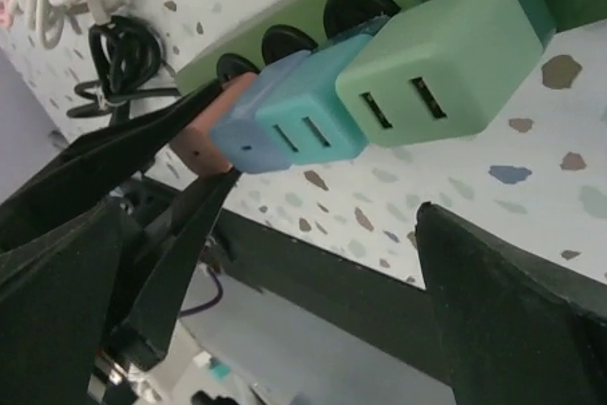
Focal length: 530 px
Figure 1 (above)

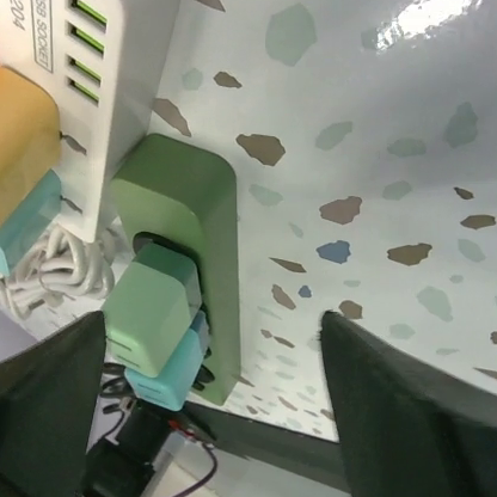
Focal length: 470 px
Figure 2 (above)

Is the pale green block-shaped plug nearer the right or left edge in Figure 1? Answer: right
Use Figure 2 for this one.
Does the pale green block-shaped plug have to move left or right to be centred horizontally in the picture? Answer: right
